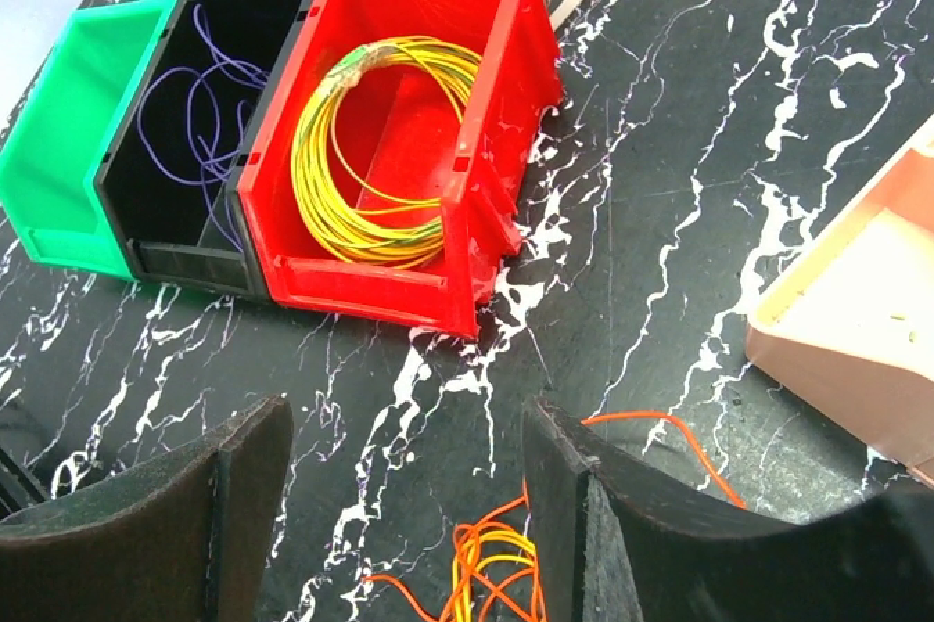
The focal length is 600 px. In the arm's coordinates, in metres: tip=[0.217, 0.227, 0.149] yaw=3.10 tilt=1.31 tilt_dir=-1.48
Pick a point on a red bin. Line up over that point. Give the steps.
Red bin: at (426, 155)
Spot straight below the gripper: (548, 488)
Gap right in the picture ≈ -0.053 m
Gap up in the picture ≈ 0.192 m
Picture right, in the arm's axes = (cos(yaw), sin(yaw)) = (cos(3.10), sin(3.10)) = (-0.999, 0.042)
Picture up, in the arm's axes = (-sin(yaw), cos(yaw)) = (-0.042, -0.999)
Move = gap right × picture right + gap up × picture up = -0.053 × (-0.999, 0.042) + 0.192 × (-0.042, -0.999) = (0.045, -0.194) m
Goal = tip + move = (0.217, 0.227) + (0.045, -0.194) = (0.262, 0.033) m
Length of the move = √(0.045² + (-0.194)²) = 0.199 m
Lined up before the move (within 0.02 m)? 0.199 ≥ 0.02, so no
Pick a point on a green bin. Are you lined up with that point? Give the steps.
Green bin: at (92, 72)
Spot straight below the gripper: (548, 488)
Gap right in the picture ≈ -0.298 m
Gap up in the picture ≈ 0.314 m
Picture right, in the arm's axes = (cos(yaw), sin(yaw)) = (cos(3.10), sin(3.10)) = (-0.999, 0.042)
Picture up, in the arm's axes = (-sin(yaw), cos(yaw)) = (-0.042, -0.999)
Move = gap right × picture right + gap up × picture up = -0.298 × (-0.999, 0.042) + 0.314 × (-0.042, -0.999) = (0.285, -0.326) m
Goal = tip + move = (0.217, 0.227) + (0.285, -0.326) = (0.502, -0.099) m
Length of the move = √(0.285² + (-0.326)²) = 0.433 m
Lined up (within 0.02 m)? 0.433 ≥ 0.02, so no
